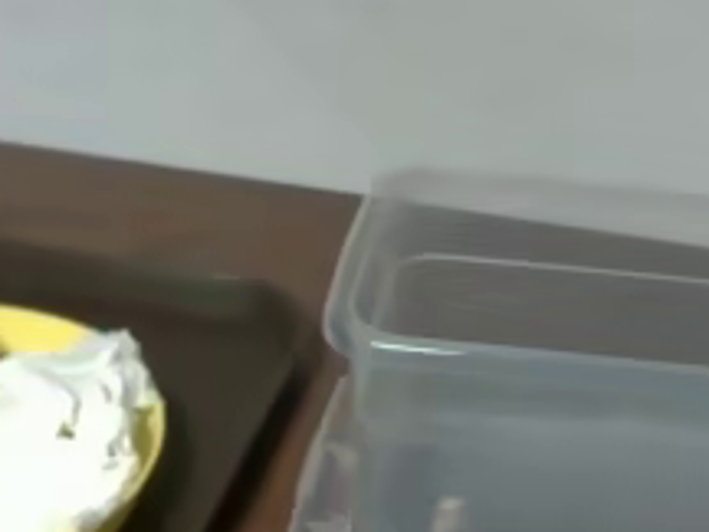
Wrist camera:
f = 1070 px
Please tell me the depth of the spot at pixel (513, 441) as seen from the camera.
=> It's about 31.2 centimeters away.
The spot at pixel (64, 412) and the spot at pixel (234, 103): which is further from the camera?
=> That's the spot at pixel (234, 103).
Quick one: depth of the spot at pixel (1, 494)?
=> Its depth is about 35.2 centimeters.
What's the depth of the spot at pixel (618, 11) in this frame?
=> That's 55.4 centimeters.
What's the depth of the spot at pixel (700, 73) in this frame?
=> About 55.4 centimeters.
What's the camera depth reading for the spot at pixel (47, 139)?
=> 67.8 centimeters, roughly.
